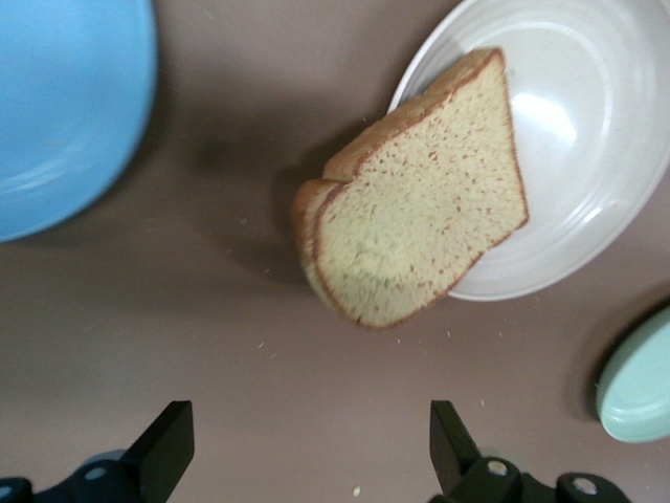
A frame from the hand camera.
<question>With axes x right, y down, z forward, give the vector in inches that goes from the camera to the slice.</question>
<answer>(1.7, -0.5, 8.6)</answer>
